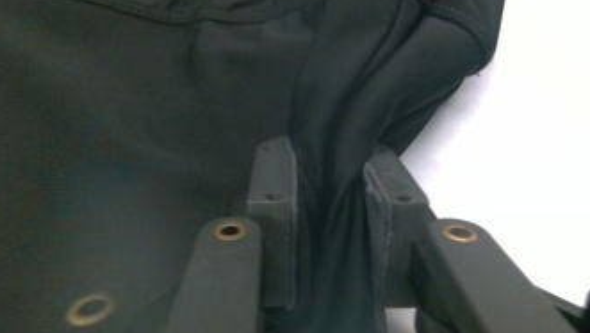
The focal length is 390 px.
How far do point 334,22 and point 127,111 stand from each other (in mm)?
103

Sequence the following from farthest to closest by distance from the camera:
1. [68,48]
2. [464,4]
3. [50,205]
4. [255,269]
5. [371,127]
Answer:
[68,48]
[50,205]
[464,4]
[371,127]
[255,269]

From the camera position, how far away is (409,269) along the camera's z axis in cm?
7.7

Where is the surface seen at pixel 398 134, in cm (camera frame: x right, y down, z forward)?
(3.1, -1.0, 11.7)

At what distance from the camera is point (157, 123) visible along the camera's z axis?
16.3 centimetres

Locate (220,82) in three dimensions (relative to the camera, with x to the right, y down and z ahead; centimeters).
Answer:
(-3.3, -3.6, 16.6)

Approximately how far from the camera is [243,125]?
152mm

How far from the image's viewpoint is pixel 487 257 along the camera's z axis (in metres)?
0.063

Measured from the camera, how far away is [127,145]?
0.160 m

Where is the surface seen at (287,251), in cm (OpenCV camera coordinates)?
(-0.1, 1.7, 7.8)

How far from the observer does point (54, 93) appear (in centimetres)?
17.6

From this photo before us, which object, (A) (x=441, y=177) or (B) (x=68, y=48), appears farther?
(B) (x=68, y=48)

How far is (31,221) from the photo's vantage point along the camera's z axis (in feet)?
0.490

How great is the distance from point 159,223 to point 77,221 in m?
0.036

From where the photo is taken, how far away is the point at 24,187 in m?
0.159

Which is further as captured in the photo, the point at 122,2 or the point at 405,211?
the point at 122,2

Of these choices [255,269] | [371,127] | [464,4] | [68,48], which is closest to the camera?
[255,269]

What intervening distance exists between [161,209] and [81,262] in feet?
0.110

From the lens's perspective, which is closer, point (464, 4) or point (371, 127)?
point (371, 127)

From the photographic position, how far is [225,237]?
6.9cm

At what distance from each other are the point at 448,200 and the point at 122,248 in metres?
0.112

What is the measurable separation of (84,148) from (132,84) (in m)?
0.036

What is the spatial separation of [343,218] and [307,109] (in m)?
0.031
